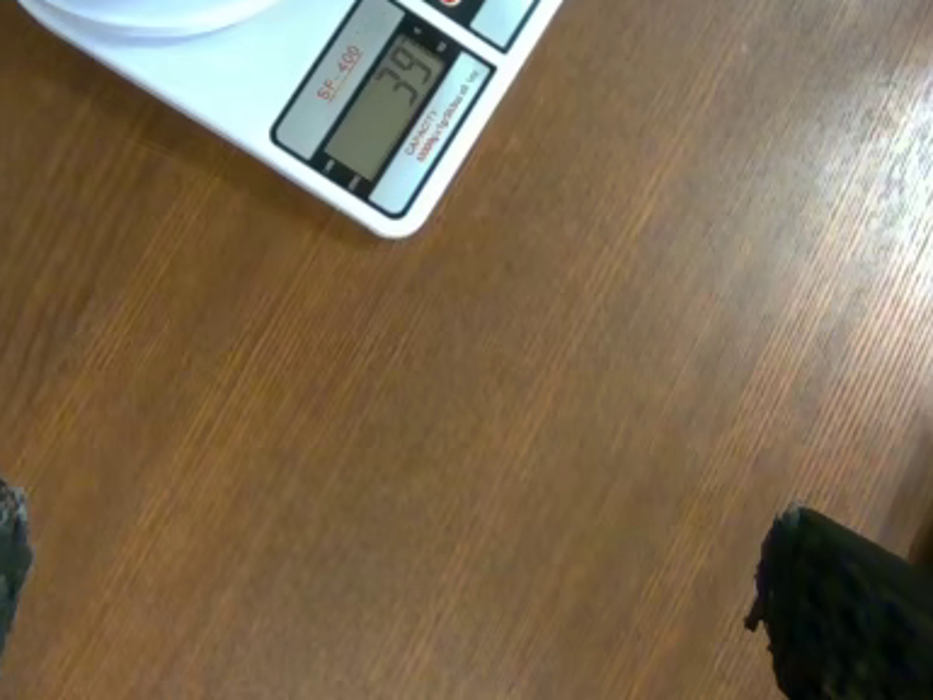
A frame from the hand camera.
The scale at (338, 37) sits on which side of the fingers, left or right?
left
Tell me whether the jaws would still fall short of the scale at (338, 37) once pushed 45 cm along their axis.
no
